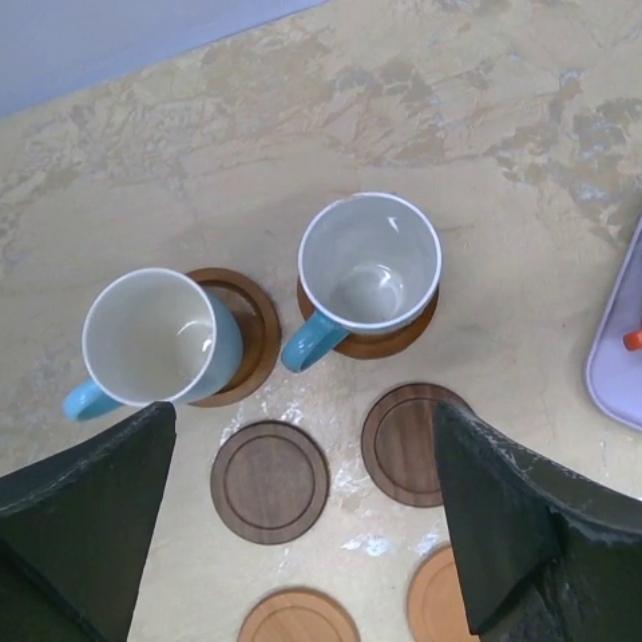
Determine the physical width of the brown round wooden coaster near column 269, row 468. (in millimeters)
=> About 91 mm
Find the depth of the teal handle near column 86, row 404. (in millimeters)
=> About 312 mm
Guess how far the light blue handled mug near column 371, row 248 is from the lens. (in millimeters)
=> About 383 mm
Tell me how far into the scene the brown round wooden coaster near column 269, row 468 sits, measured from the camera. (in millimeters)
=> About 392 mm
